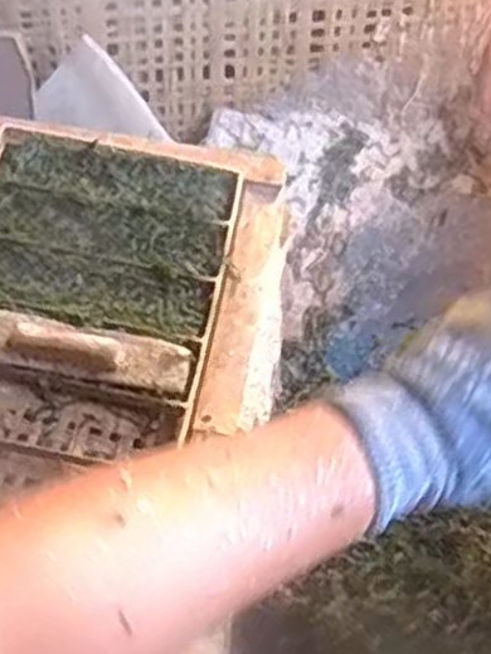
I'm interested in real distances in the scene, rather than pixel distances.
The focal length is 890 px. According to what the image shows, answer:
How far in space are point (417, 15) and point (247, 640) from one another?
77.6 centimetres

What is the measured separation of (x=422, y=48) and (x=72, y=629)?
3.253 ft

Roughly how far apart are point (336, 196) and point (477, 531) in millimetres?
519

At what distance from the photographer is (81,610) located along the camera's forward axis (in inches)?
12.32

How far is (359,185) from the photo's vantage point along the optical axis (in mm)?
1170

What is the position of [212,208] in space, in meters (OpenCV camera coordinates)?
(-0.031, -0.109, 0.816)

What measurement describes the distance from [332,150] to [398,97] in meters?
0.111

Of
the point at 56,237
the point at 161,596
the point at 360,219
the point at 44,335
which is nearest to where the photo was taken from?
the point at 161,596

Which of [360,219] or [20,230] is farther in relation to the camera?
[360,219]

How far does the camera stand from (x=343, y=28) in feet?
3.713

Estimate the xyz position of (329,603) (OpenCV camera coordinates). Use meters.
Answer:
(0.069, 0.229, 0.747)

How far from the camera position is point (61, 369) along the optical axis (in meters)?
0.713

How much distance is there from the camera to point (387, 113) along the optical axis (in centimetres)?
119.6

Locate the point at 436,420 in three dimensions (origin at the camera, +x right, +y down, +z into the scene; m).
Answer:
(0.087, 0.043, 0.412)

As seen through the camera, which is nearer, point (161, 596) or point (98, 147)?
point (161, 596)

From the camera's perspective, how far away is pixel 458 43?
44.79 inches

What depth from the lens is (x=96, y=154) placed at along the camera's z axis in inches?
33.13

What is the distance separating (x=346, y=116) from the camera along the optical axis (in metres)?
1.203

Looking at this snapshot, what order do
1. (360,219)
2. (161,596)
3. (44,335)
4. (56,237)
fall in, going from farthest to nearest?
(360,219) > (56,237) > (44,335) > (161,596)

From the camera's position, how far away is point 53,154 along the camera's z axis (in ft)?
2.735

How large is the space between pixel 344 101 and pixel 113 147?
0.451 meters

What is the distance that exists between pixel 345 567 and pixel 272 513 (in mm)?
437

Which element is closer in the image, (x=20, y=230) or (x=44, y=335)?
(x=44, y=335)
